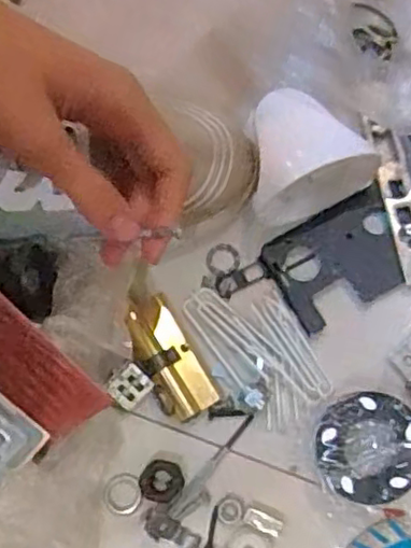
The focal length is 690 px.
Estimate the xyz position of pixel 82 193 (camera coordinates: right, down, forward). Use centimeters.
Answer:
(-5.0, -3.3, 29.5)

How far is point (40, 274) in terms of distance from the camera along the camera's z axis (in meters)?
0.388

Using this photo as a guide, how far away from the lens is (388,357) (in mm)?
375

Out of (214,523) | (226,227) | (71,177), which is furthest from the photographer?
(226,227)

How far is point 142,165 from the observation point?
0.315 meters

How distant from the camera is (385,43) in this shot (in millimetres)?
416

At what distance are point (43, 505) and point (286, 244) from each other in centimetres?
18.8

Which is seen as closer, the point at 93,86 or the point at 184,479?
the point at 93,86

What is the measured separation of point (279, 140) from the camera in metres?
0.396

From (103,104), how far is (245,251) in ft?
0.450

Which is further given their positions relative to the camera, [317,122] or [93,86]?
[317,122]

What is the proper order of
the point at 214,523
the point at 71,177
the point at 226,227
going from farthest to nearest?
the point at 226,227 → the point at 214,523 → the point at 71,177

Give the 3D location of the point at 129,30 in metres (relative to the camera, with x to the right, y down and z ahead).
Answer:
(-0.040, -0.132, 0.389)

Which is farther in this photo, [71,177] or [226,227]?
[226,227]

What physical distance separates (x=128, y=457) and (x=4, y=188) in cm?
15.5

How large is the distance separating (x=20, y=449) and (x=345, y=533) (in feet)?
0.575

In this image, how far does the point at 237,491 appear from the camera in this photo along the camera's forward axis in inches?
14.69

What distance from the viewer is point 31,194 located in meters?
0.354

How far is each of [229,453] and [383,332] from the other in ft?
0.358

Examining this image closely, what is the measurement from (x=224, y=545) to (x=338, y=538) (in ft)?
0.199

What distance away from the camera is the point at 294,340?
1.258 feet

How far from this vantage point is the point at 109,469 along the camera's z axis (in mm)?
380

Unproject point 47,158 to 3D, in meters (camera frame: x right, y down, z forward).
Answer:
(-0.062, -0.046, 0.288)
